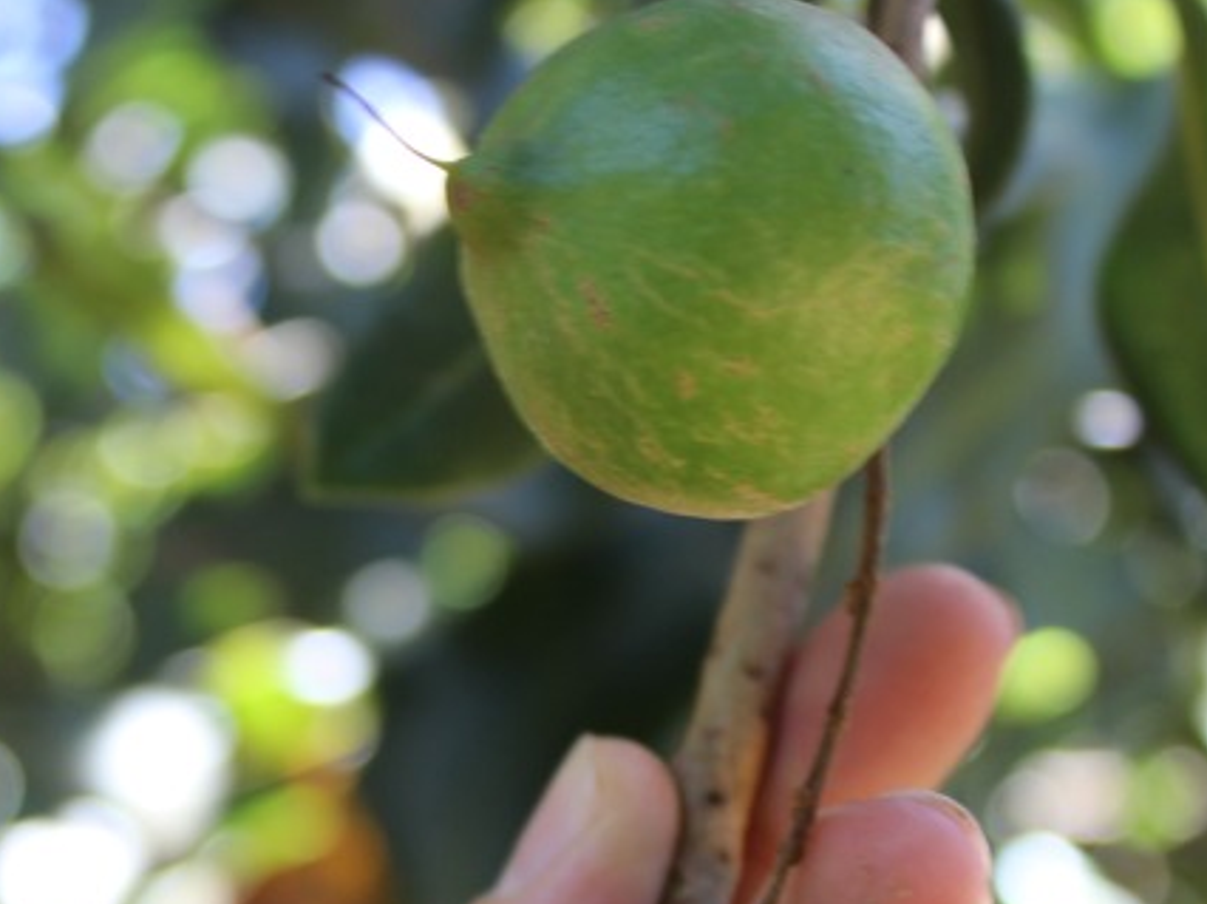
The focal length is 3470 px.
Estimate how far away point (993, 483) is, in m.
0.37
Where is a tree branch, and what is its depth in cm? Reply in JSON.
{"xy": [718, 800], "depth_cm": 26.0}
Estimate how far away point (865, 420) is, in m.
0.21
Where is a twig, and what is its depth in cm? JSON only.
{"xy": [814, 772], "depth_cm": 23.4}
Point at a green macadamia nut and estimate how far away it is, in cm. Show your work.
Pixel: (715, 250)
Edges: (619, 494), (811, 7)
Span in pixels = sqrt((811 - 619)^2 + (494 - 7)^2) = 523 px
Real span: about 3.2 cm
Depth = focal length * real span / span in pixels = 3470 * 3.2 / 523 = 21.2 cm
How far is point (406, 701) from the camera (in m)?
0.39
